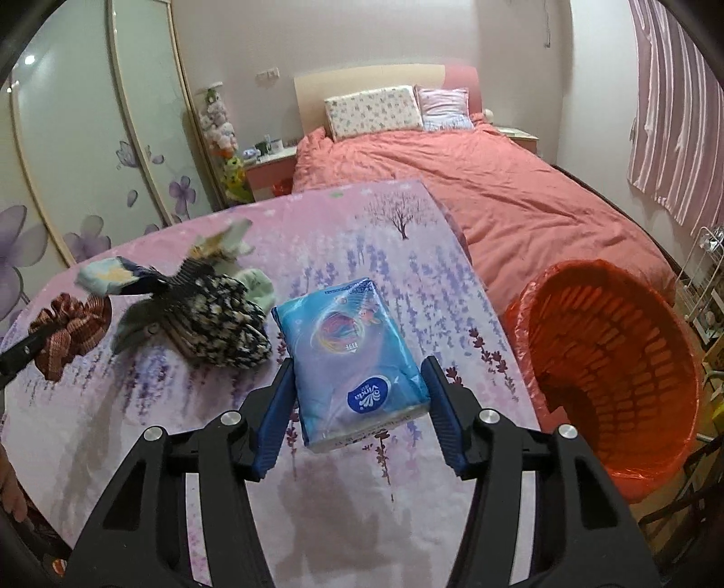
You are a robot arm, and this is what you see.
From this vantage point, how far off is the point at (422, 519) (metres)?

about 0.130m

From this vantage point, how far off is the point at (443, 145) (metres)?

about 1.520m

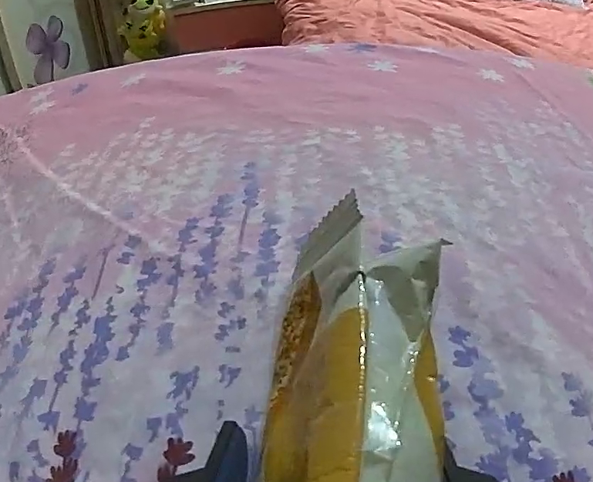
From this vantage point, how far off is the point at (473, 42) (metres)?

about 1.190m

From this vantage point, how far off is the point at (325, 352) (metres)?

about 0.097m

